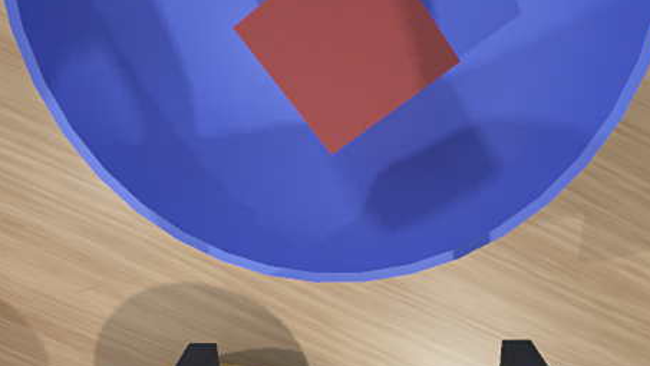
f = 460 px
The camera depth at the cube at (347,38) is 100 millimetres.
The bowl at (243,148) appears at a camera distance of 142 millimetres.
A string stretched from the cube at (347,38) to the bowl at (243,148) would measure 56 millimetres.
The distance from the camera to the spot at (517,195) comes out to 118 millimetres.
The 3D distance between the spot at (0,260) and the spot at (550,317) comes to 205 millimetres.
